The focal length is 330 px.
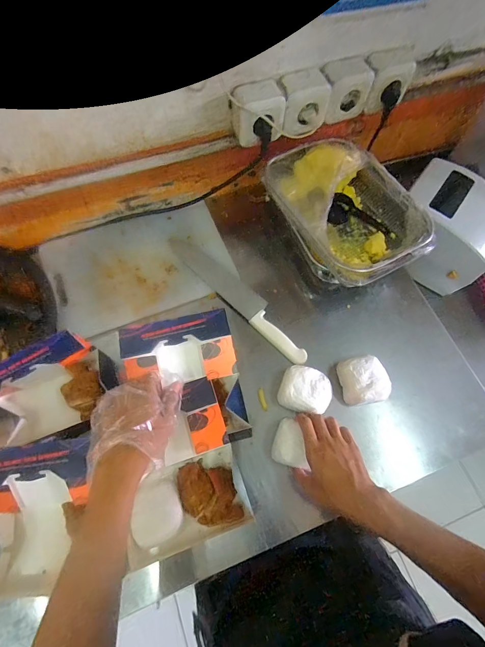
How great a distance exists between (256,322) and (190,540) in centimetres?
35.8

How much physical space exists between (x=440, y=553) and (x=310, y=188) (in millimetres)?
570

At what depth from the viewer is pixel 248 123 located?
1.767 ft

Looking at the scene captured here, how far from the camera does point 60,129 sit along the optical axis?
49.2cm

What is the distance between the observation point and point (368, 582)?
0.413 metres

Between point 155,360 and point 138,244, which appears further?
point 138,244

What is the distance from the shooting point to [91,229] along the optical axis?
67.8 cm

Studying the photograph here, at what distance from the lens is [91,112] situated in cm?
49.3

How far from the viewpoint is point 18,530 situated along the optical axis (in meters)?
0.476

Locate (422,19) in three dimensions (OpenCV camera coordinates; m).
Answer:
(0.303, -0.511, 0.553)

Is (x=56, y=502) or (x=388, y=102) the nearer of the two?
(x=56, y=502)

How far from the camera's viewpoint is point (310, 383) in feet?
1.777

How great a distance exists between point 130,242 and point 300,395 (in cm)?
44.8

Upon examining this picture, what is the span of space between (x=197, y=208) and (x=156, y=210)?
0.087 meters

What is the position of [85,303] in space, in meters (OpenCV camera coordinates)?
(-0.296, -0.037, 0.621)

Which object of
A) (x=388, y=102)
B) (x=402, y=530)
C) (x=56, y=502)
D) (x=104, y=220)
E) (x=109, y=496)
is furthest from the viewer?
(x=104, y=220)

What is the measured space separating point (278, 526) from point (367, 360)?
294 millimetres

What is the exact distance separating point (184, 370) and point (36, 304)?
0.279 m

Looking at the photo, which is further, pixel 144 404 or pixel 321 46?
pixel 321 46

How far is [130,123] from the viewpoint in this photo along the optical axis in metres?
0.524

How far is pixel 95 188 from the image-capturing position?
0.599 meters

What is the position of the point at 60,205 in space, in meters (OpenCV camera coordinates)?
(-0.339, -0.220, 0.612)

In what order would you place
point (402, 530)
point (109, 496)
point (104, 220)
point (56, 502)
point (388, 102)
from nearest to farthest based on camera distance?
point (109, 496) < point (402, 530) < point (56, 502) < point (388, 102) < point (104, 220)
